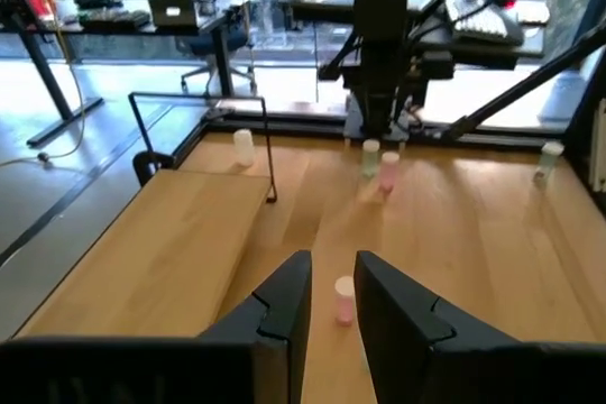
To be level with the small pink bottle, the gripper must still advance 24 cm.
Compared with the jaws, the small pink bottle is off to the right.
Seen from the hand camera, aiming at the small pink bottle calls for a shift down.
